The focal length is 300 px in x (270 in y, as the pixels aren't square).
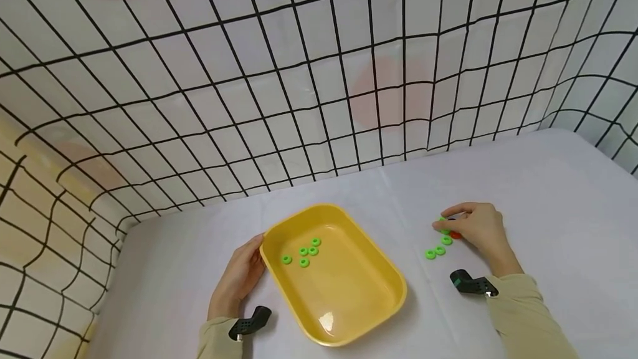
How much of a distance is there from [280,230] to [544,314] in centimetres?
39.3

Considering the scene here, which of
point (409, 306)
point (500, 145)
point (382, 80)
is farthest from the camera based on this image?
point (500, 145)

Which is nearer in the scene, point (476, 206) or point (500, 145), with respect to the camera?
point (476, 206)

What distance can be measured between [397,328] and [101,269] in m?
0.538

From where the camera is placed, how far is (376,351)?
0.406 meters

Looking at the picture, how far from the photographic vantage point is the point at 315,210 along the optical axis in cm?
52.1

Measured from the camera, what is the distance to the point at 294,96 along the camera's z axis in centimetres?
52.6

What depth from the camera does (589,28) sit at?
1.688ft

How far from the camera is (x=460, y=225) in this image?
476mm

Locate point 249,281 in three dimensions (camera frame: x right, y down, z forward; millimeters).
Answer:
(-117, 189, 495)

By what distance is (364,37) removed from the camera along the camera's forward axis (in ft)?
1.549

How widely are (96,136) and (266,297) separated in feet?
1.378

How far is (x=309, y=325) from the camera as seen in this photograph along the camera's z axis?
43.2cm

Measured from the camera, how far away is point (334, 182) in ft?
2.173

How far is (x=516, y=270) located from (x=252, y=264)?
0.400 metres

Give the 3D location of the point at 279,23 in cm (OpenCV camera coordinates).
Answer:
(-5.6, -24.3, 44.2)

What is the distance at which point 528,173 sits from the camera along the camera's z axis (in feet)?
1.903

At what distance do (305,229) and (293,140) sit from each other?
19.4cm

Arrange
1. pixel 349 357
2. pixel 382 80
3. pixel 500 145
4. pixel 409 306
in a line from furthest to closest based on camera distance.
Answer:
pixel 500 145
pixel 382 80
pixel 409 306
pixel 349 357

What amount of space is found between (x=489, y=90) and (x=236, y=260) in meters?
0.561

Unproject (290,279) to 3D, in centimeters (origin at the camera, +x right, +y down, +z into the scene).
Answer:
(-4.9, 19.1, 50.5)
